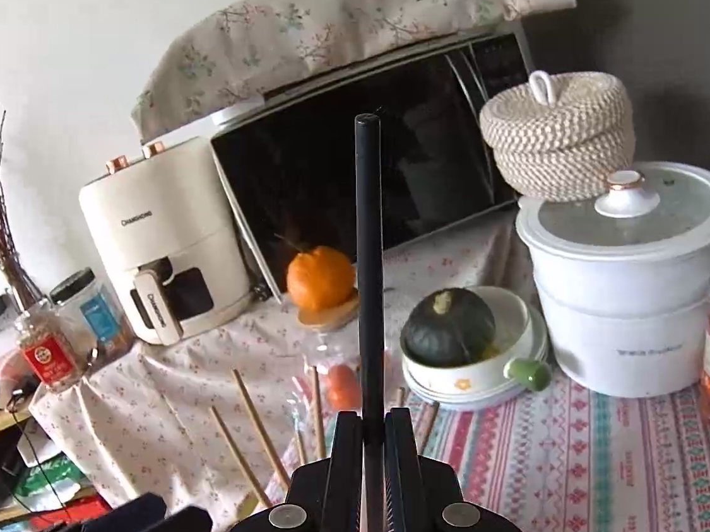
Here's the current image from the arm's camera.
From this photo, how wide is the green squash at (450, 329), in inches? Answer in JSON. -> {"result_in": 4.1}
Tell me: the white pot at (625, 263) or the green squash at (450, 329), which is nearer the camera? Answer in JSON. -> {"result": "white pot"}
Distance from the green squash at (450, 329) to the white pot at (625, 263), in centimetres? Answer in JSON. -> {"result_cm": 20.5}
